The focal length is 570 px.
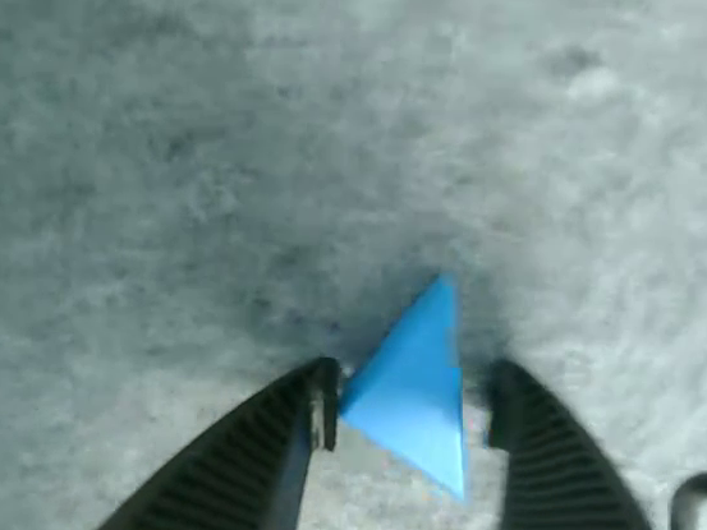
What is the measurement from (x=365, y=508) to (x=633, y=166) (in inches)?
3.45

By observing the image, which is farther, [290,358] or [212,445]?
[290,358]

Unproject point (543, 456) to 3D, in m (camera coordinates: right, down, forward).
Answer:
(0.030, 0.031, 0.091)

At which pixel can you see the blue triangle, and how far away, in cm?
[418, 362], 10.9 cm

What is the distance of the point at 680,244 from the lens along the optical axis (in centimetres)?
10.7

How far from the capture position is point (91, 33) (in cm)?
10.2

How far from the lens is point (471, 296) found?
0.364ft

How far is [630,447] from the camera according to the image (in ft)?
0.39

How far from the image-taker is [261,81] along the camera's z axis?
103 mm

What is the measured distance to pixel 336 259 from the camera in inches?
4.33

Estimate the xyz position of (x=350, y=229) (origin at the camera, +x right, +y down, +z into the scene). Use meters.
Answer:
(0.000, -0.007, 0.109)

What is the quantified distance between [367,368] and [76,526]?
0.240 ft

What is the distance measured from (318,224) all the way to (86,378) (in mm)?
56

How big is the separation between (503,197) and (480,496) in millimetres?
64

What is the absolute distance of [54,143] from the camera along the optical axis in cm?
10.6

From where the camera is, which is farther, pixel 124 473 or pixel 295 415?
pixel 124 473

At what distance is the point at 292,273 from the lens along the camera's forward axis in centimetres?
11.1
